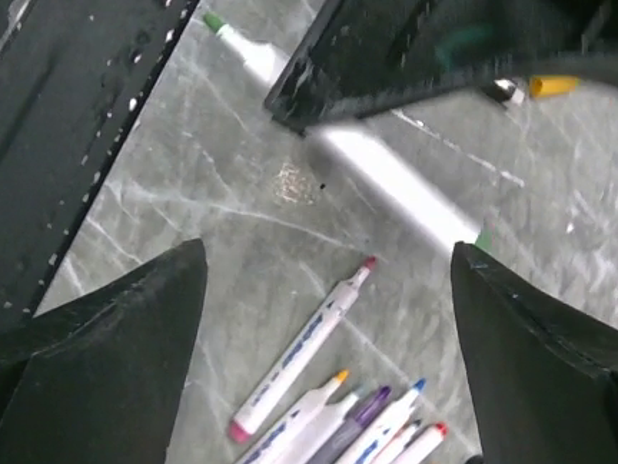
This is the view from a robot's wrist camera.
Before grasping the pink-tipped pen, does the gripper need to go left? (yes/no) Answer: yes
